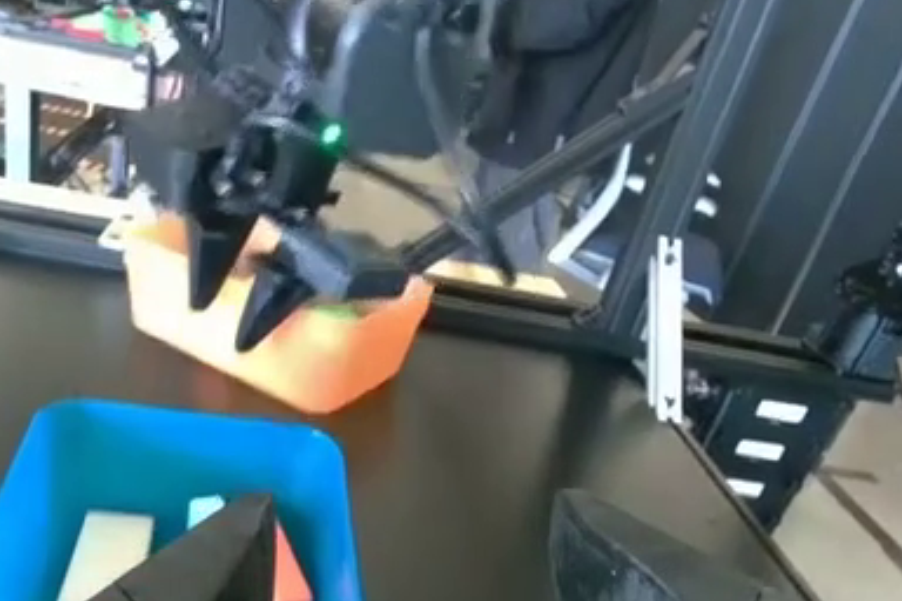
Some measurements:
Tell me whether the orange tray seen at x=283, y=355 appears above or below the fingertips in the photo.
Above.
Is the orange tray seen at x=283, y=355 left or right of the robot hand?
Left.
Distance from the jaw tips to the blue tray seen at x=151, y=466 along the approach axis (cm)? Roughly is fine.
20 cm.
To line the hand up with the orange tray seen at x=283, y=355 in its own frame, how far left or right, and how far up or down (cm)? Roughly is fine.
Left by 5 cm, down by 8 cm.
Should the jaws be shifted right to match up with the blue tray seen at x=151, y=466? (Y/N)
N.
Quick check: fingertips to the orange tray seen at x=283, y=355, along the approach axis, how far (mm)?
353 mm.
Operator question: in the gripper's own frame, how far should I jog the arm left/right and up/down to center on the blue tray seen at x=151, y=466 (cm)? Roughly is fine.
Left by 10 cm, down by 8 cm.
